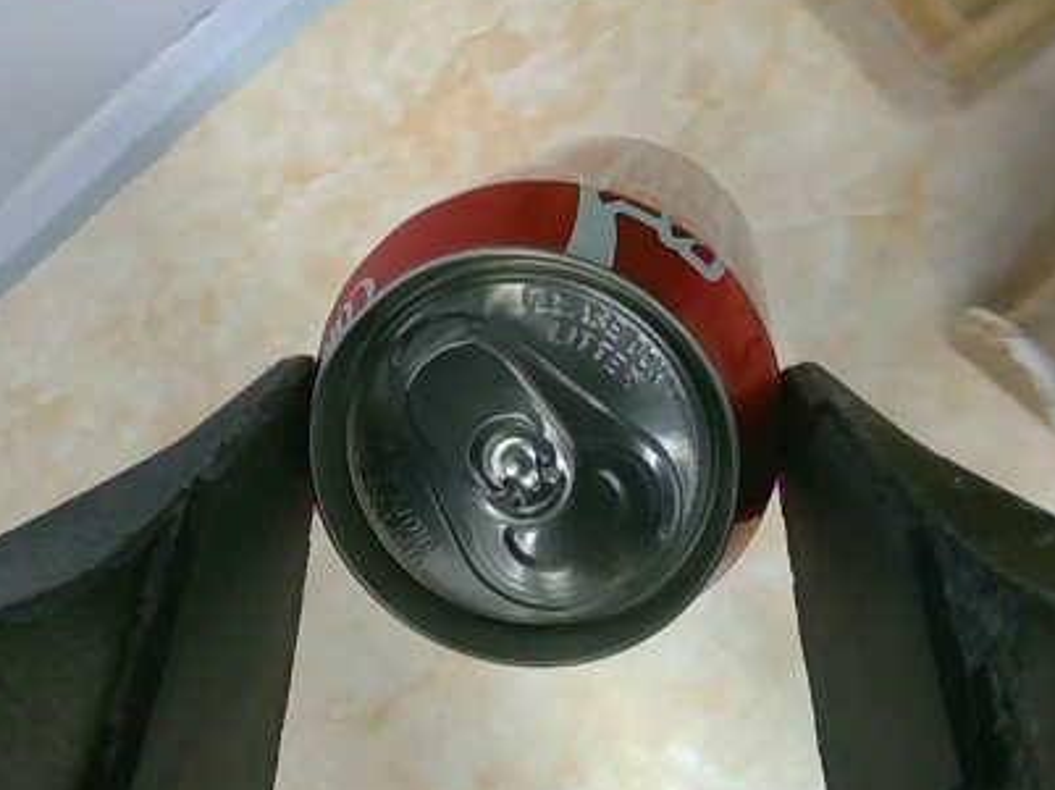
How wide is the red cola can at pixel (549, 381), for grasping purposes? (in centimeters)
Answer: That'd be about 5.9 centimetres.
